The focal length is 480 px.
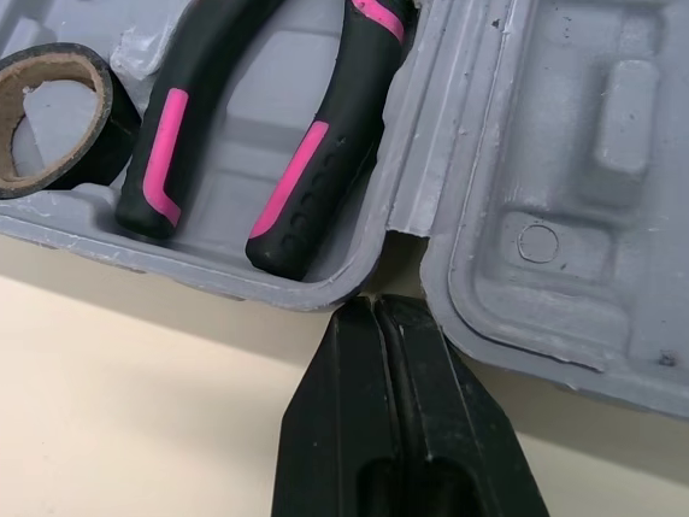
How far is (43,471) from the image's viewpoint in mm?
110

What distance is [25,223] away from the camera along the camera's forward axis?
10.1 centimetres

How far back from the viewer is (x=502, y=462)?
0.061 m

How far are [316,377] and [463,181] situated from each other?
0.042m

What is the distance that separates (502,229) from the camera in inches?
3.80

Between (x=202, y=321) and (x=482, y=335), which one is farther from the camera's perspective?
(x=202, y=321)

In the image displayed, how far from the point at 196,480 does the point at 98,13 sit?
4.96 inches

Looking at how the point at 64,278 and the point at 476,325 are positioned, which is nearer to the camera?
the point at 476,325

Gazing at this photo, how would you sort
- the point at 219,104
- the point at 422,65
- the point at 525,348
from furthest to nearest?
the point at 219,104 → the point at 422,65 → the point at 525,348

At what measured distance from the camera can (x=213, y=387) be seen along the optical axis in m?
0.108

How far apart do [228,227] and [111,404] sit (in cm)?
5.1

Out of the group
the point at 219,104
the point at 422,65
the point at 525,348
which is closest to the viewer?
the point at 525,348

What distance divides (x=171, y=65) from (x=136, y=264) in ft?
0.152

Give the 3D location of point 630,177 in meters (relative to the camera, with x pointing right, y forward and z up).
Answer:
(0.055, 0.092, 0.016)

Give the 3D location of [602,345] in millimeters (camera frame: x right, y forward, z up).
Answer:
(39, 73, -13)

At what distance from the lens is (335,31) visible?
0.117 metres

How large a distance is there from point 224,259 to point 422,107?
0.173 feet

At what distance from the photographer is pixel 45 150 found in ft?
0.385

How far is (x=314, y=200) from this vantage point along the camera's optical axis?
9.2cm

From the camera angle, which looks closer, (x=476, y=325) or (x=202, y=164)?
(x=476, y=325)

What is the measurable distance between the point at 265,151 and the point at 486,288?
0.201ft

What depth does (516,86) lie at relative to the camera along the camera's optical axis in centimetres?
9.4

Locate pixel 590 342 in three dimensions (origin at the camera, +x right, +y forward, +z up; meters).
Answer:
(0.038, 0.073, -0.013)
